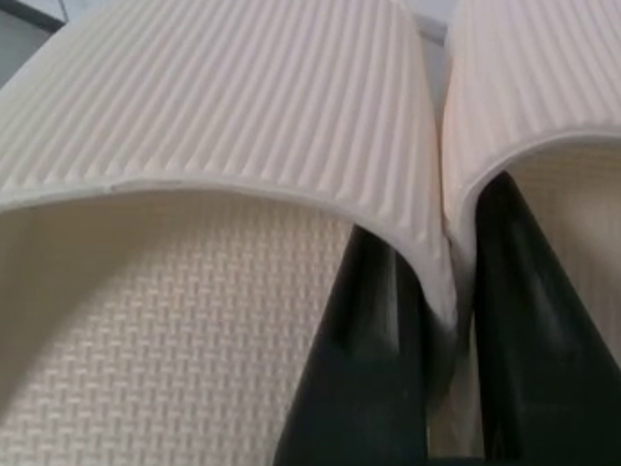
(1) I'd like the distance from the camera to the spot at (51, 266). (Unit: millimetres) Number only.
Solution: 137
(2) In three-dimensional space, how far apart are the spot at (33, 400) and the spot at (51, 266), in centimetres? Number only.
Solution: 2.7
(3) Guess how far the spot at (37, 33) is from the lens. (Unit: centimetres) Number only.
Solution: 145.7
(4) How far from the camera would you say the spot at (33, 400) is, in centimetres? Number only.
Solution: 12.9
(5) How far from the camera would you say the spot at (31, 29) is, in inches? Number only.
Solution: 57.7
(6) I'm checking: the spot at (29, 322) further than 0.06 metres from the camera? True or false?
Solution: true
